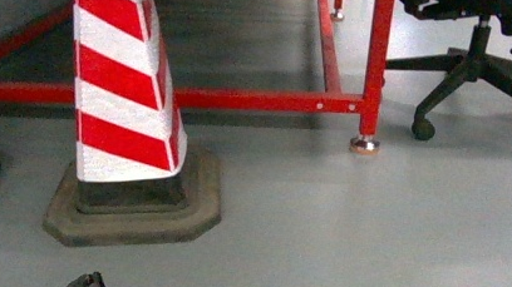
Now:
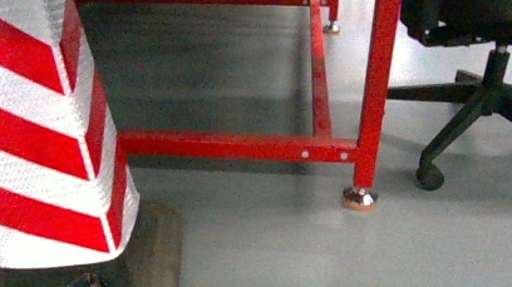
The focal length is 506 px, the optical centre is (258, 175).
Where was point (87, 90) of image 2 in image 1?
[156, 41]
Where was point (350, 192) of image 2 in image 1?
[356, 140]
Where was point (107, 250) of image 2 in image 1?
[168, 168]
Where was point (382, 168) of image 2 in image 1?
[382, 123]
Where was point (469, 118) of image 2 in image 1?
[456, 82]
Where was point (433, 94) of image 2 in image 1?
[425, 64]
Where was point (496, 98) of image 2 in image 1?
[479, 65]
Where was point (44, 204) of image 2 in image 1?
[123, 129]
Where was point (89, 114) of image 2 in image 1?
[158, 59]
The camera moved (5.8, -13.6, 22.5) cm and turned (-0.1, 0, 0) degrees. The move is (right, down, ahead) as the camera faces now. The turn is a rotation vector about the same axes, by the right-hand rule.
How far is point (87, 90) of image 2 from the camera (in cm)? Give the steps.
In image 1: (156, 41)
Lens distortion: small
Corrected for the turn = (156, 41) rotated by (0.1, 0, 0) degrees = (156, 40)
Parallax in x = 156 − 87 = 69 px
Pixels from centre = 156 − 258 = -102 px
Depth = (focal length × move right − pixels from centre × move ahead) ÷ parallax = (506 × 5.8 − (-102) × 22.5) ÷ 69 = (2934.8 − (-2295)) ÷ 69 = 5229.8 ÷ 69 = 75.8 cm
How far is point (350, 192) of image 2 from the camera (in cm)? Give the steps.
In image 1: (356, 140)
Lens distortion: small
Corrected for the turn = (356, 140) rotated by (0.1, 0, 0) degrees = (356, 139)
Parallax in y = 139 − 192 = -53 px
Pixels from centre = 139 − 175 = -36 px
Depth = (focal length × move down − pixels from centre × move ahead) ÷ parallax = (506 × (-13.6) − (-36) × 22.5) ÷ (-53) = (-6881.6 − (-810)) ÷ (-53) = -6071.6 ÷ (-53) = 114.6 cm
